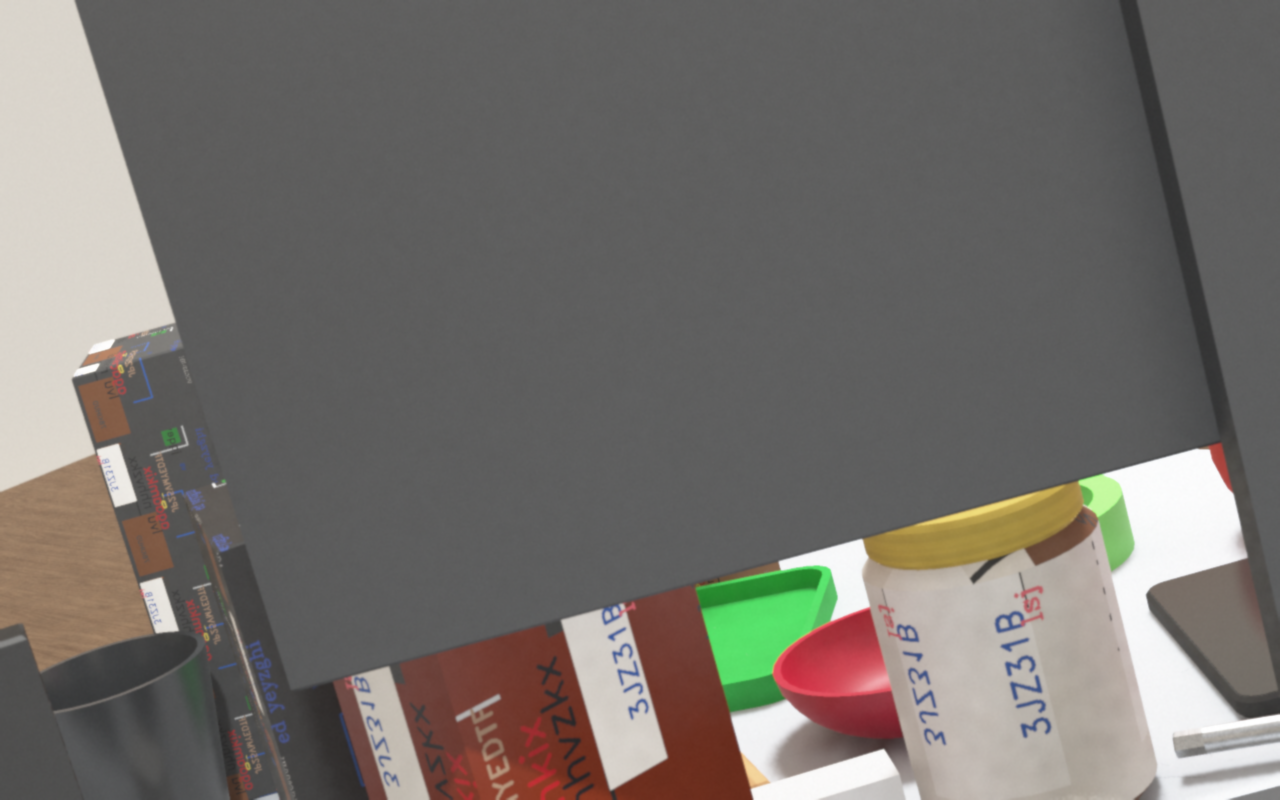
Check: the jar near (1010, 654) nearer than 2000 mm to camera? Yes
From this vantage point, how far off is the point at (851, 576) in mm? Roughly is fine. 1218
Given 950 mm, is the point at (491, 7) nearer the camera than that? Yes
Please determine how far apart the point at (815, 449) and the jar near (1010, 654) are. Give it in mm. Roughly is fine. 157
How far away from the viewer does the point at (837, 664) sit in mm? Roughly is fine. 1064
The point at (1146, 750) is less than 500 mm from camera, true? No
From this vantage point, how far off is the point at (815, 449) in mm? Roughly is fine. 745
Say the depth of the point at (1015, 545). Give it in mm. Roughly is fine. 867
